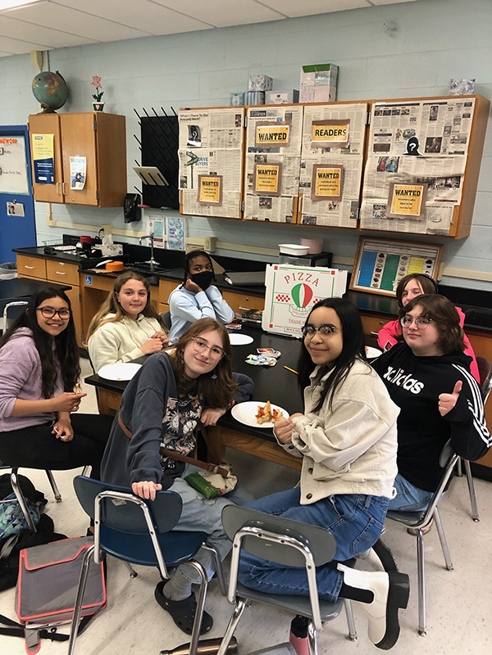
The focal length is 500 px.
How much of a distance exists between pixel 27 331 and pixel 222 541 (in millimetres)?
1183

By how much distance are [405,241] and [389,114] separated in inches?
33.8

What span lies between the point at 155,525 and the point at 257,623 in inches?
30.2

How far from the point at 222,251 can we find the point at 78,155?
162cm

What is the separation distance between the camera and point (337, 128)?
10.5 ft

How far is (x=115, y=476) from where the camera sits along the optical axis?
74.0 inches

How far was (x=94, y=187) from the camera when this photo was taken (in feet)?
15.0

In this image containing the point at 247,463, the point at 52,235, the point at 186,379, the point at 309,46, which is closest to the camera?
the point at 186,379

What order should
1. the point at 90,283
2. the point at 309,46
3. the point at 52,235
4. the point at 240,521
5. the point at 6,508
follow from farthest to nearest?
the point at 52,235
the point at 90,283
the point at 309,46
the point at 6,508
the point at 240,521

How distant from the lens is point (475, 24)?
9.87 feet

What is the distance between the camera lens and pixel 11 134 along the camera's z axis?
5.64 meters

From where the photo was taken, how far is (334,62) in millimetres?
3516

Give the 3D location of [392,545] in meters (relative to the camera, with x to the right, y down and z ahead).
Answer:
(0.70, 1.05, 2.40)

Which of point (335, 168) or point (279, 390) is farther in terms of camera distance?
point (335, 168)

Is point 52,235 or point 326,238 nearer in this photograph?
point 326,238

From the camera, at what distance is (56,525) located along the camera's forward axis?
2.40 m

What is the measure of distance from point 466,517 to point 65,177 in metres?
4.31

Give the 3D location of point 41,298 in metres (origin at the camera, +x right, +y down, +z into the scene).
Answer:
(-0.87, -0.12, 2.12)

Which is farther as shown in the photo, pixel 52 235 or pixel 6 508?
pixel 52 235

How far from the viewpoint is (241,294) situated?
370 cm

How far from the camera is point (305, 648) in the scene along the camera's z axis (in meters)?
1.62

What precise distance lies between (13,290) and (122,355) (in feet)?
5.16

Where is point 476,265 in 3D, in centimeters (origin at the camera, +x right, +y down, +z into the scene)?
(152, -41, 328)
